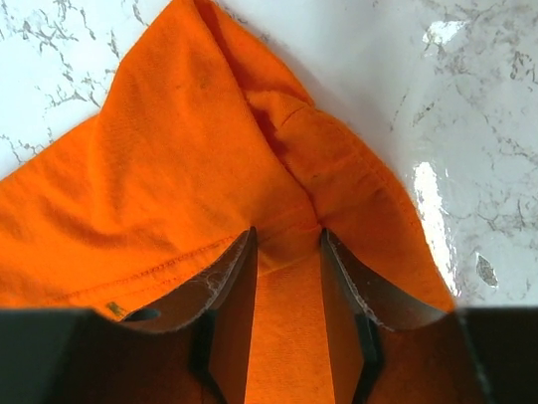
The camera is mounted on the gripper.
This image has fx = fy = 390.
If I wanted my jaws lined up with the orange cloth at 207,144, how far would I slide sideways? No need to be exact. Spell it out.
left three centimetres
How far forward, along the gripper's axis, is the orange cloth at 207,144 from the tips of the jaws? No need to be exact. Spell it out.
three centimetres
